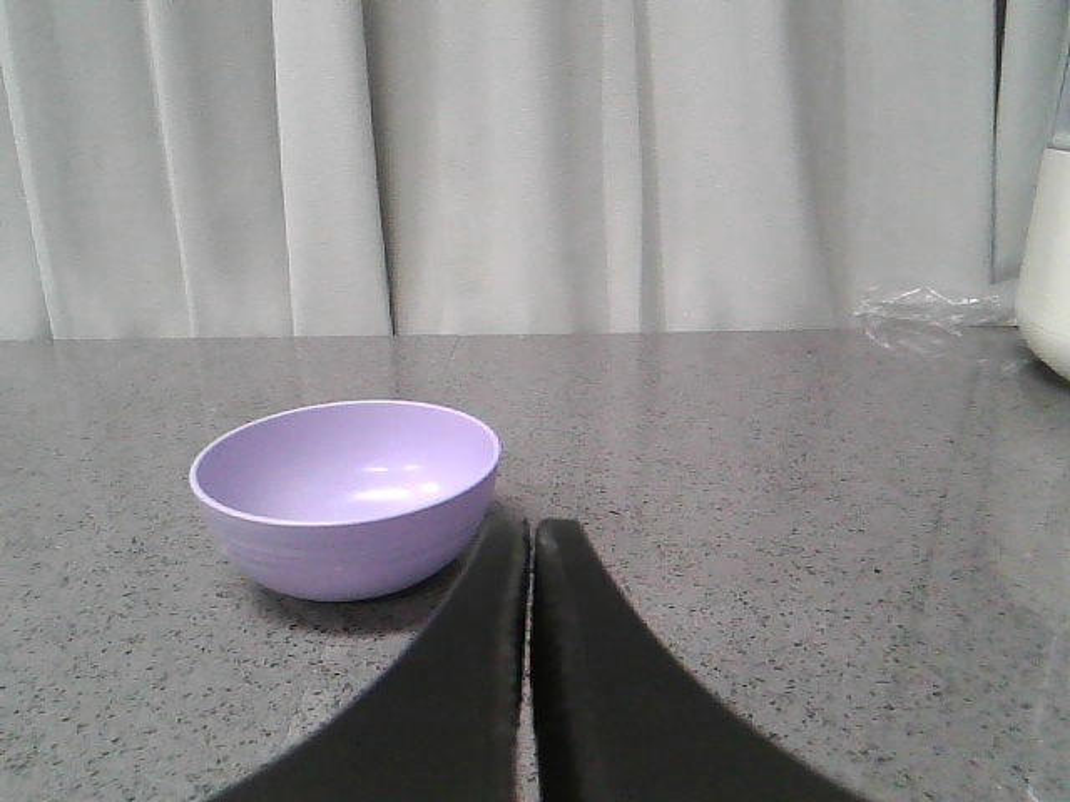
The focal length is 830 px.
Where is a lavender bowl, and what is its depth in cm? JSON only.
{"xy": [336, 502], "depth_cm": 41.3}
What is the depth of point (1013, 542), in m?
0.399
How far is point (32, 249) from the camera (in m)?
0.779
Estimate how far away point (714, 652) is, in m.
0.325
